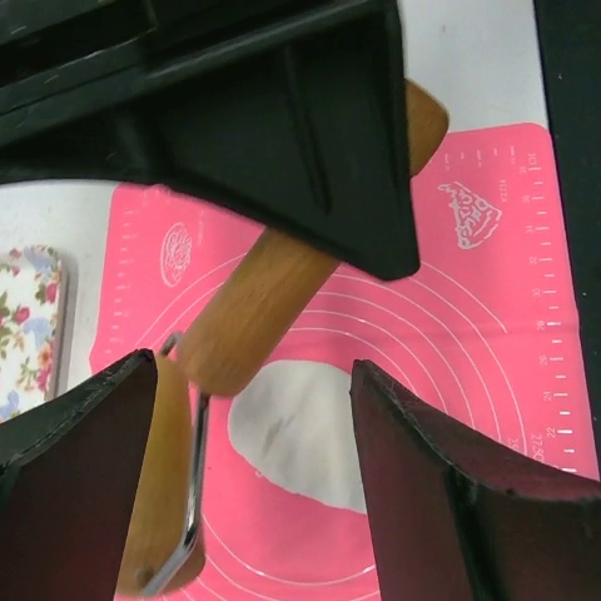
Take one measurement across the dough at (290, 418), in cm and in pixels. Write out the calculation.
Real size ~ 7.7 cm
Opposite edges: (284, 361), (299, 493)
Size in pixels = sqrt((299 - 284)**2 + (493 - 361)**2) = 133 px
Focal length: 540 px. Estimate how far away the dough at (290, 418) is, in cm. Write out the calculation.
Depth = focal length * real size / size in pixels = 540 * 7.7 / 133 = 31.3 cm
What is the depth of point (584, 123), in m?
0.322
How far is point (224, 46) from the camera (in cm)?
11.0
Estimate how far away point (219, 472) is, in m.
0.329
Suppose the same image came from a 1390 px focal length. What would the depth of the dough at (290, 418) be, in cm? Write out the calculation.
Depth = focal length * real size / size in pixels = 1390 * 7.7 / 133 = 80.5 cm
